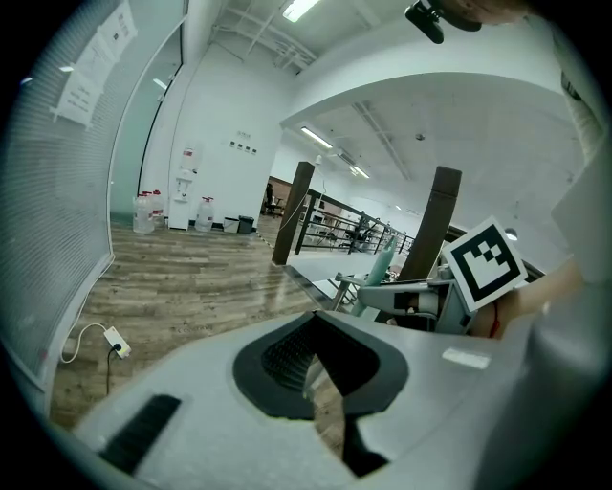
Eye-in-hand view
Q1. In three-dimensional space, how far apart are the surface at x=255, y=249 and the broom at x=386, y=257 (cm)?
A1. 205.8 cm

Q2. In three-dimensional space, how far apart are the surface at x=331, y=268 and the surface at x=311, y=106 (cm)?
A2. 255.1 cm

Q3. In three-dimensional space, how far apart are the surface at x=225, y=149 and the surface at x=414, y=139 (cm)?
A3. 436.0 cm

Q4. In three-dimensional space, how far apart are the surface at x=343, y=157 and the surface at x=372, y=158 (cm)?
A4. 119.0 cm

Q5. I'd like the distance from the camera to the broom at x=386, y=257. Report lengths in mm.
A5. 200 mm

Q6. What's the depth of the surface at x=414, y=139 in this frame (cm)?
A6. 282.6 cm

